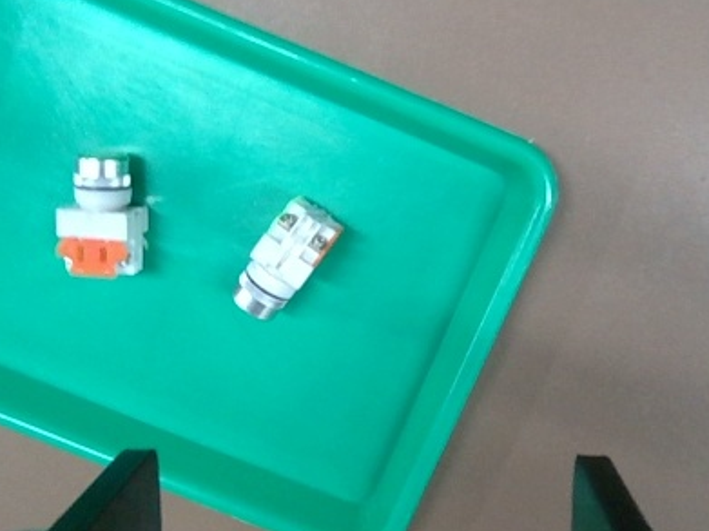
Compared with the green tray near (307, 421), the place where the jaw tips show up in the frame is lower.
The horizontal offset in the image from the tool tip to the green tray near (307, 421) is 5 cm left.
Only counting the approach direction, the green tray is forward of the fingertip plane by 24 cm.
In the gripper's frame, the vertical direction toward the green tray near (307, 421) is down.
